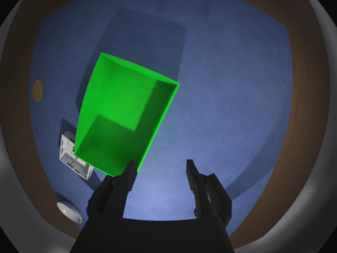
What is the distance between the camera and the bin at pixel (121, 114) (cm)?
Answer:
30.1 cm
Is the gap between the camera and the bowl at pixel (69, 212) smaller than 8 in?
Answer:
No
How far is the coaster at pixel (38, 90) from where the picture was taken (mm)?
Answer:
261 mm
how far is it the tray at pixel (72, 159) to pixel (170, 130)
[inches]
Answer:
14.8 in
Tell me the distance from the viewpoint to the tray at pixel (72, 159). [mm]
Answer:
335 mm
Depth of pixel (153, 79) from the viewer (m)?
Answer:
0.281 m
